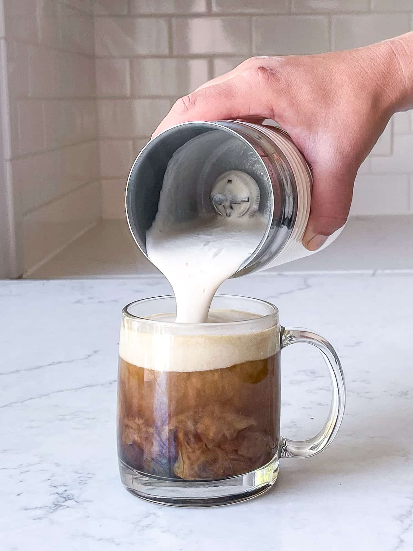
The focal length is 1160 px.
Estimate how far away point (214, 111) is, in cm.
63.5
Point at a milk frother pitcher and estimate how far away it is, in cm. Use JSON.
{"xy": [226, 185], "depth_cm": 64.0}
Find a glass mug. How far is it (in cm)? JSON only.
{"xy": [208, 402], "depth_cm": 54.3}
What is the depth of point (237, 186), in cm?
63.7
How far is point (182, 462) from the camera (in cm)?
54.6
